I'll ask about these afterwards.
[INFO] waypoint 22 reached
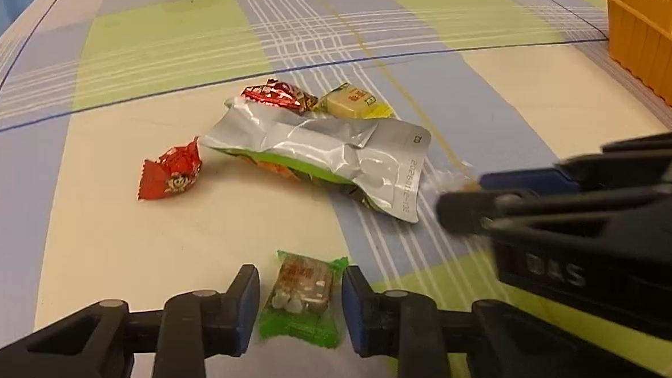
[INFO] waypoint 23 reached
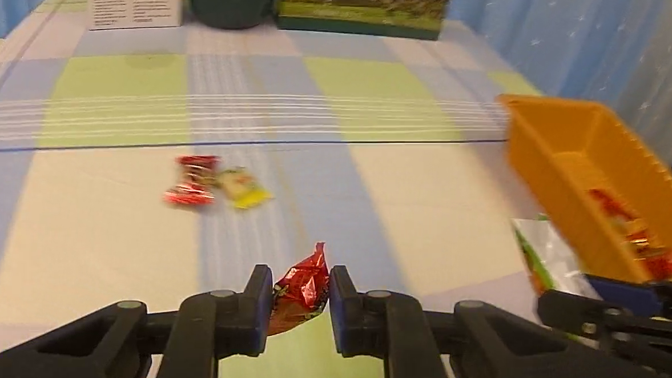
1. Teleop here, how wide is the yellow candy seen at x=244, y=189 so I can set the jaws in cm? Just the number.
2.7
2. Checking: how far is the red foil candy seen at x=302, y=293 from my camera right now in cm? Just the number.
14.3
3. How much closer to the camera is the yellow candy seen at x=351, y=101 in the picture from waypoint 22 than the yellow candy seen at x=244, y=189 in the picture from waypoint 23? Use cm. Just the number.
8.0
